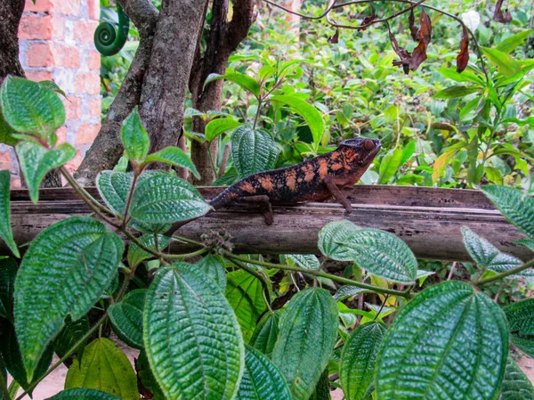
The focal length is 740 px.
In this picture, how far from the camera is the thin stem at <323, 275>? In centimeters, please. 92.9
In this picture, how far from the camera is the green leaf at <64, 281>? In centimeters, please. 79.9
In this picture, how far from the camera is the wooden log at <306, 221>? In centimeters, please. 106.5
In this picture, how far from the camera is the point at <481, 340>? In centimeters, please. 78.3
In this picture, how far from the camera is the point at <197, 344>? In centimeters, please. 80.9
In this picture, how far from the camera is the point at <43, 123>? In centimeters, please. 80.3
